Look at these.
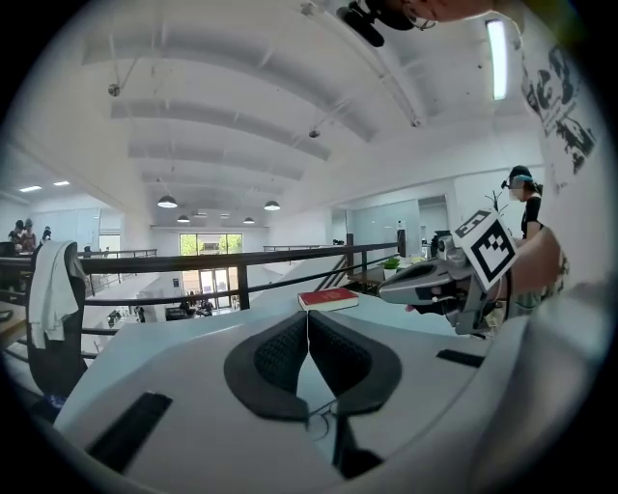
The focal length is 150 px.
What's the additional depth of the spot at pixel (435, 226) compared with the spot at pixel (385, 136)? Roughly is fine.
5 feet

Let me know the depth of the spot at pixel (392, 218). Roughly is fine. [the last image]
16 feet

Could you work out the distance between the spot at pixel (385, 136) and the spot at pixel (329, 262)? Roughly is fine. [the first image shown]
12 feet

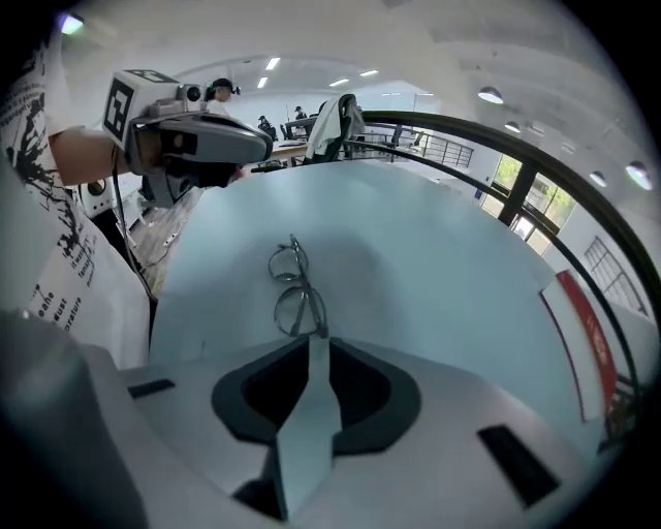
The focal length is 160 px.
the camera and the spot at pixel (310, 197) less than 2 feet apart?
Yes

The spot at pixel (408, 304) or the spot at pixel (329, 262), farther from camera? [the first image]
The spot at pixel (329, 262)

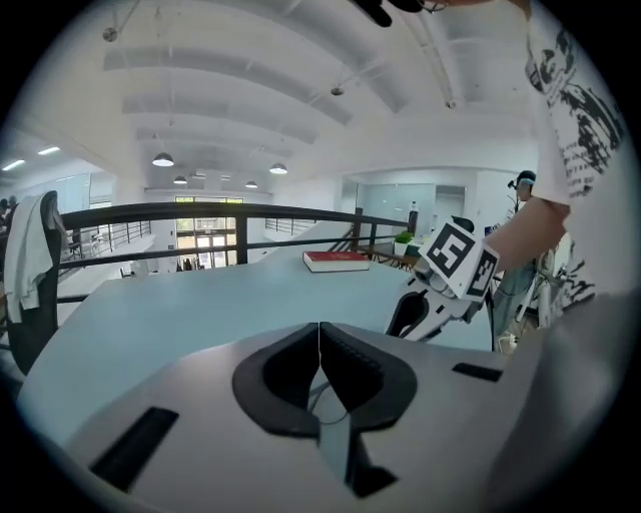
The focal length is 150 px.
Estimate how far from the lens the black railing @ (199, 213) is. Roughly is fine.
2 feet

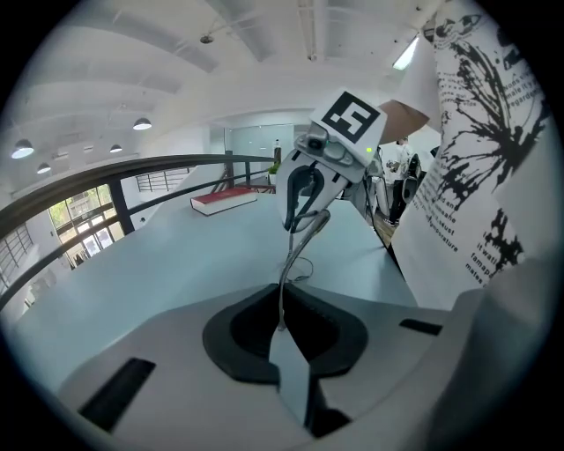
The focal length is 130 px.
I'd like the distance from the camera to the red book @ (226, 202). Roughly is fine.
2 feet

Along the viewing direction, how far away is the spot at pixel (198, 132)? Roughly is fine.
11 feet

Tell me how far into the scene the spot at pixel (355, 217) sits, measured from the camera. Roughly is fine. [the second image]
1 foot

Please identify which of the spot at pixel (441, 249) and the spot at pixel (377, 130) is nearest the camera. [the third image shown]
The spot at pixel (441, 249)

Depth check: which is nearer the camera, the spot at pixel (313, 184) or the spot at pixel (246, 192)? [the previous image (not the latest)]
The spot at pixel (313, 184)

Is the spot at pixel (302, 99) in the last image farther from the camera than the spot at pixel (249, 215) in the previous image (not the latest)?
Yes

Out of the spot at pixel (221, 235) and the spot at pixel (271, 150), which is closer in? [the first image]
The spot at pixel (271, 150)

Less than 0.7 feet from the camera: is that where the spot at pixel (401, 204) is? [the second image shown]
No

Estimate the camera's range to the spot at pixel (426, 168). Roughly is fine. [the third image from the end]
13 feet

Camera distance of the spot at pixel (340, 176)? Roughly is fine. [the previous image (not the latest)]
14 feet

